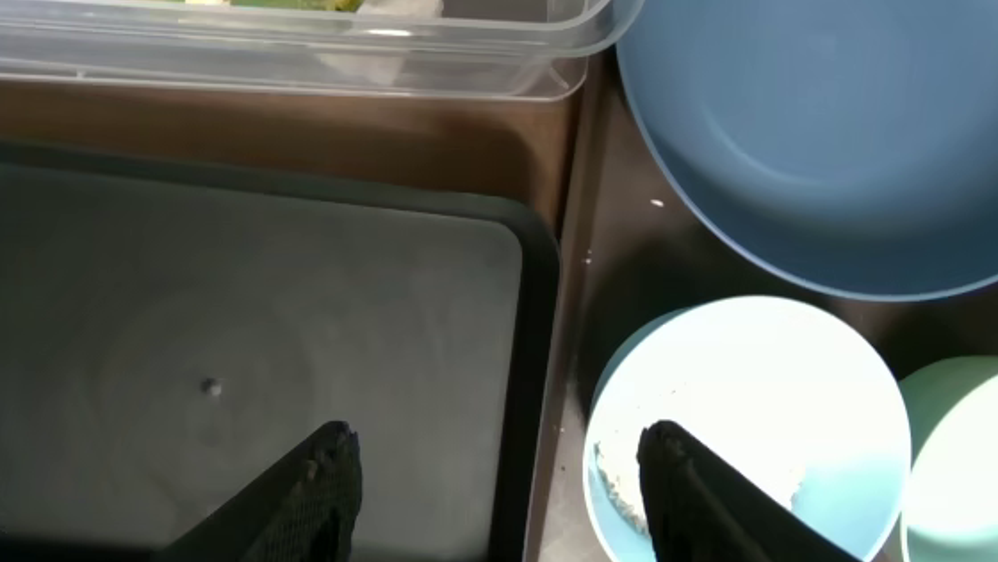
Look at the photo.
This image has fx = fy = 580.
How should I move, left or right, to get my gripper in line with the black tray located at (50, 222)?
left
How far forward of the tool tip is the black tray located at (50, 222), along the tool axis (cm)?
14.3
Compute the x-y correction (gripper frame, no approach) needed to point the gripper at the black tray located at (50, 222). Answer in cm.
left by 18.2 / down by 2.2
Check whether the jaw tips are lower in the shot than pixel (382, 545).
no
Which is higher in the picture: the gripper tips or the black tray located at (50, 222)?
the black tray located at (50, 222)
